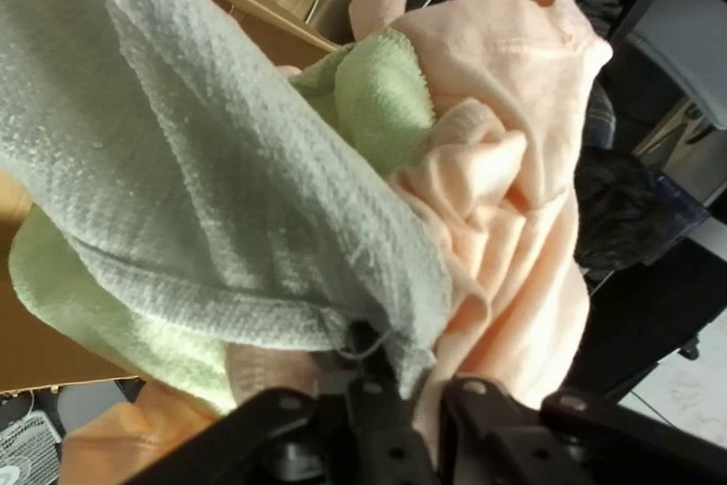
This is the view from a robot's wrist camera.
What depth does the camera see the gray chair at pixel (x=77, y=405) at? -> I'd say 1540 millimeters.
